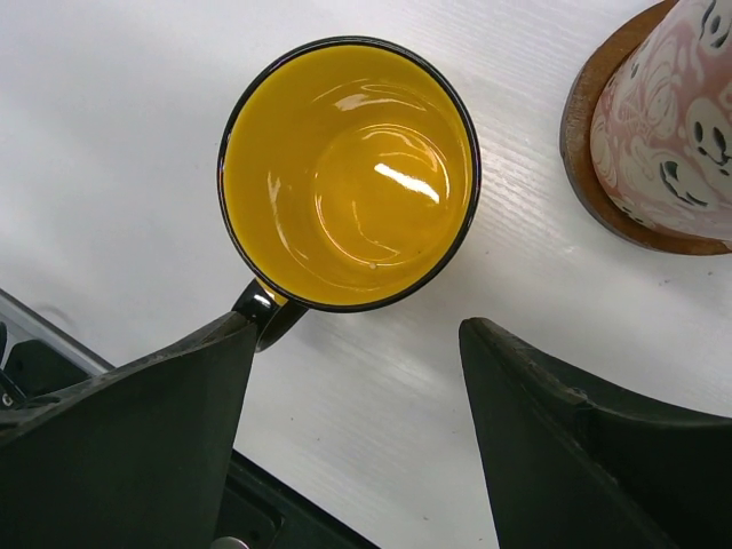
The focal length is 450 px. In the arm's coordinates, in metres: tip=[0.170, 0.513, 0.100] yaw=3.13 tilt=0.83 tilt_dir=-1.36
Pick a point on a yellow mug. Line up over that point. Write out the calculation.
Yellow mug: at (349, 166)
Spot straight below the gripper: (396, 297)
Error right in the image ≈ -0.018 m
Error up in the image ≈ 0.062 m
Image right, in the arm's axes = (cos(yaw), sin(yaw)) = (cos(3.13), sin(3.13)) = (-1.000, 0.012)
Image up, in the arm's axes = (-sin(yaw), cos(yaw)) = (-0.012, -1.000)
Move = error right × image right + error up × image up = -0.018 × (-1.000, 0.012) + 0.062 × (-0.012, -1.000) = (0.017, -0.062) m
Goal = tip + move = (0.170, 0.513) + (0.017, -0.062) = (0.187, 0.451) m
Length of the move = √(0.017² + (-0.062)²) = 0.064 m
Lined up before moving (within 0.02 m)? 0.064 ≥ 0.02, so no
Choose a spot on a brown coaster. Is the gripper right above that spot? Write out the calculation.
Brown coaster: at (621, 45)
Spot straight below the gripper: (396, 297)
Error right in the image ≈ 0.097 m
Error up in the image ≈ 0.112 m
Image right, in the arm's axes = (cos(yaw), sin(yaw)) = (cos(3.13), sin(3.13)) = (-1.000, 0.012)
Image up, in the arm's axes = (-sin(yaw), cos(yaw)) = (-0.012, -1.000)
Move = error right × image right + error up × image up = 0.097 × (-1.000, 0.012) + 0.112 × (-0.012, -1.000) = (-0.098, -0.111) m
Goal = tip + move = (0.170, 0.513) + (-0.098, -0.111) = (0.072, 0.402) m
Length of the move = √((-0.098)² + (-0.111)²) = 0.148 m
Lined up (within 0.02 m)? 0.148 ≥ 0.02, so no
